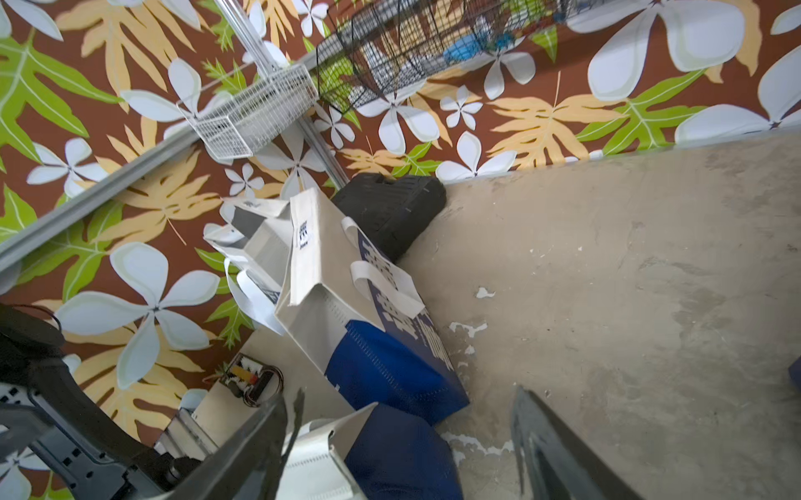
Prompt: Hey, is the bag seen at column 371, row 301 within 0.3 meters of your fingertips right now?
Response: yes

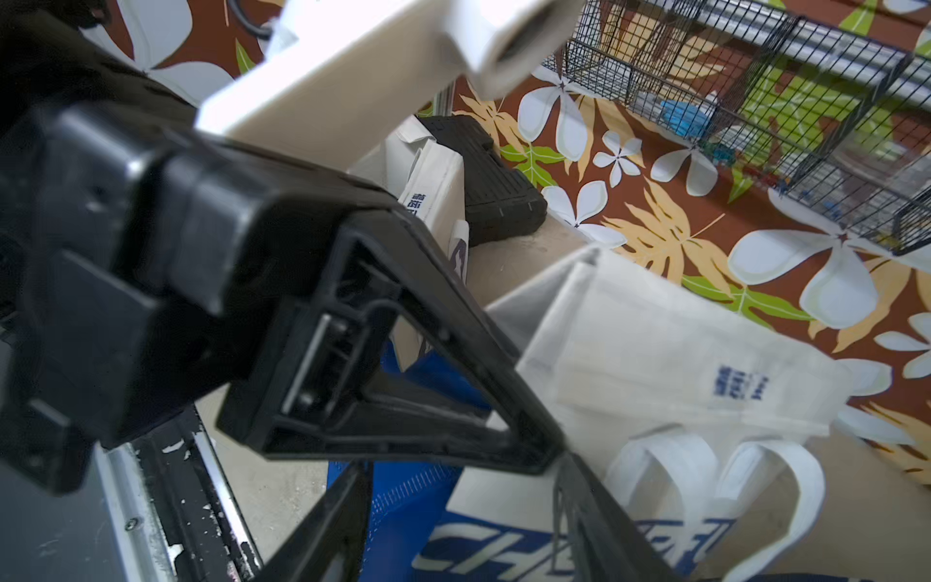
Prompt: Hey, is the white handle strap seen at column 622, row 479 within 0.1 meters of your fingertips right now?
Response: yes

